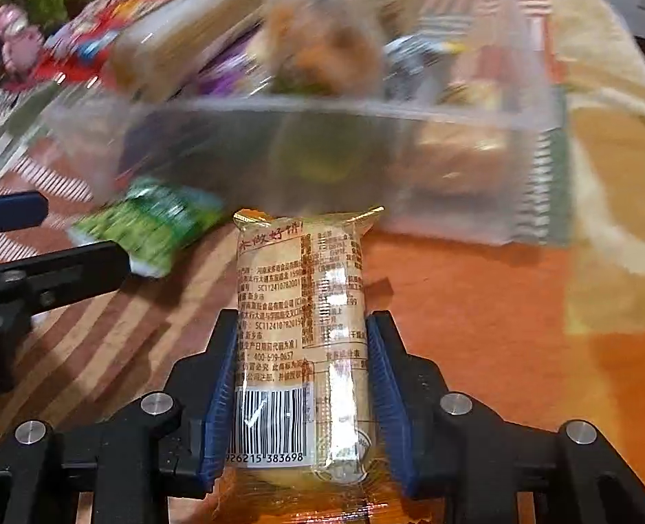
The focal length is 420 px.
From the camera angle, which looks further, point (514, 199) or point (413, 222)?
point (413, 222)

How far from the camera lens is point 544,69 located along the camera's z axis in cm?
14.3

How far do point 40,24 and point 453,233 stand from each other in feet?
5.79

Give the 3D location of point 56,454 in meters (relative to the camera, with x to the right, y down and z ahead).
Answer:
(-0.049, 0.038, 0.063)

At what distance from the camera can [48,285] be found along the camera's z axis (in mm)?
110

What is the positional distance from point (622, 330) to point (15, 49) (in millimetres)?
1272

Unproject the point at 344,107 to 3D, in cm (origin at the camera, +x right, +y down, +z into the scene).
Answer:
(0.8, -5.5, 14.4)

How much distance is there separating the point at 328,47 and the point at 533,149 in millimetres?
83

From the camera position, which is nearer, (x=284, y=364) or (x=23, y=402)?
(x=284, y=364)

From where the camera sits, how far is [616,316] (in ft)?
0.47

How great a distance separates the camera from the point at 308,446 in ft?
0.30

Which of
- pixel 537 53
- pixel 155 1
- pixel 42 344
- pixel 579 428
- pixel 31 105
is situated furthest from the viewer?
pixel 31 105

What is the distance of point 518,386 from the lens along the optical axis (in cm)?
13.5

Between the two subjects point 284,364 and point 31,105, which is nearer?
point 284,364

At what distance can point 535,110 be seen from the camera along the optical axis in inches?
5.13

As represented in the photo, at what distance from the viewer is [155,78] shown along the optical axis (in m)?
0.15

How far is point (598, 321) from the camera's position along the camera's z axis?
0.15 metres

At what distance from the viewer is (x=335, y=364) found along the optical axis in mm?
100

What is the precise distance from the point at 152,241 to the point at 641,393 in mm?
204

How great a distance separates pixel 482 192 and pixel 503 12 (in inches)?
6.10

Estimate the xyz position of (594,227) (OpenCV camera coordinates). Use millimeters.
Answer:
(131, -13, 174)

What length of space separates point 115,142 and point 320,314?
6.14 inches

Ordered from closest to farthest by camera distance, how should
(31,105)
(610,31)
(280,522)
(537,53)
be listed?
(280,522)
(537,53)
(31,105)
(610,31)
